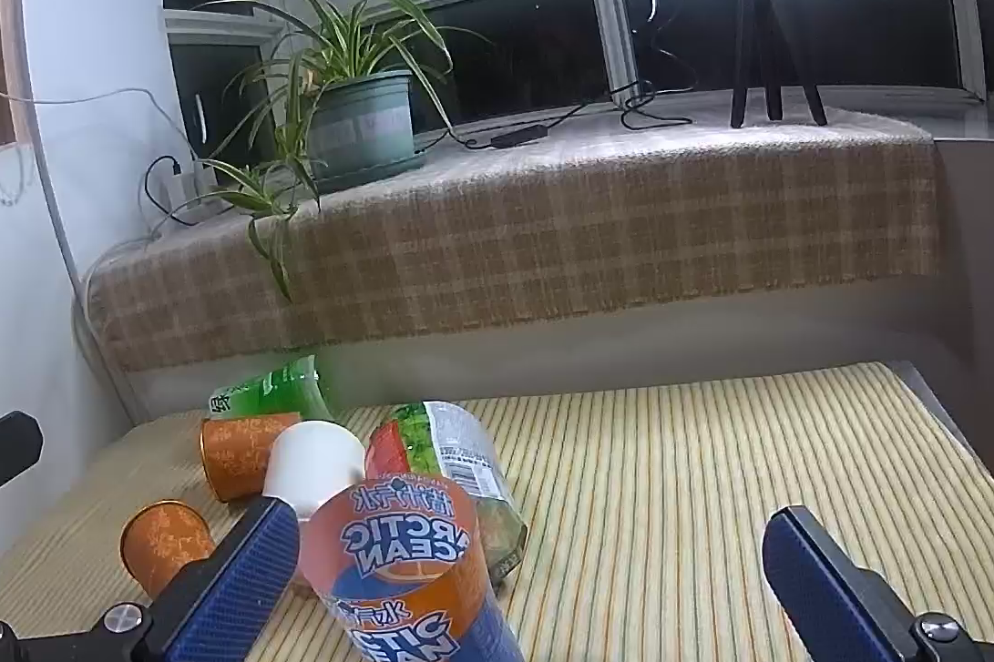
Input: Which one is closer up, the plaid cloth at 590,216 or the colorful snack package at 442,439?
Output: The colorful snack package is closest.
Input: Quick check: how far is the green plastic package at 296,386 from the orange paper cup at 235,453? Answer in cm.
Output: 9.7 centimetres
